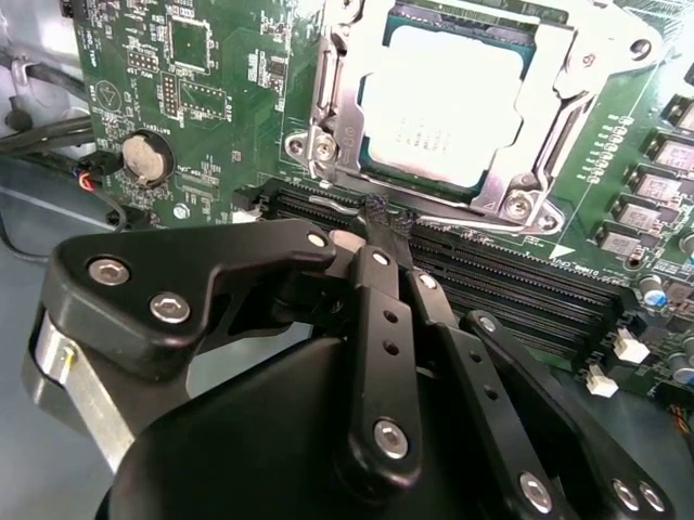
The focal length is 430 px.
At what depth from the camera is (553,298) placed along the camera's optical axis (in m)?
0.16

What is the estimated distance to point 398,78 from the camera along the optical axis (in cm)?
13.1

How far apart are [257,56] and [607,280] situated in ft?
0.48

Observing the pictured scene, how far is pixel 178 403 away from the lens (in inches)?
2.71

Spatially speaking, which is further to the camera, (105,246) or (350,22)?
(350,22)

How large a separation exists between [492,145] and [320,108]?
0.06 m

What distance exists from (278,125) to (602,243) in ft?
0.39

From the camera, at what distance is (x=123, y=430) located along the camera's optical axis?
6.2cm

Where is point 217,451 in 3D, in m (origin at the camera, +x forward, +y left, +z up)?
(0.058, 0.017, -0.026)

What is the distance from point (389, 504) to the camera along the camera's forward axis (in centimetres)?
6.1

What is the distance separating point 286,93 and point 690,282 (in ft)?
0.50

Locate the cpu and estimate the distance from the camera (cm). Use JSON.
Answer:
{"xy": [455, 108], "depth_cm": 13.0}

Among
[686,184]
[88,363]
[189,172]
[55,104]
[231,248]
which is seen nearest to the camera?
[88,363]

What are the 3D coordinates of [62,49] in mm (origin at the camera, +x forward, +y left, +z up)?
(188, 125, 93)

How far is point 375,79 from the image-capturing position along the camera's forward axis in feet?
0.44

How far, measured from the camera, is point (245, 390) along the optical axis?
0.07m

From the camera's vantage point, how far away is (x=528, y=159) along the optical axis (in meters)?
0.13

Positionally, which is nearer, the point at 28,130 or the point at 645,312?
the point at 645,312
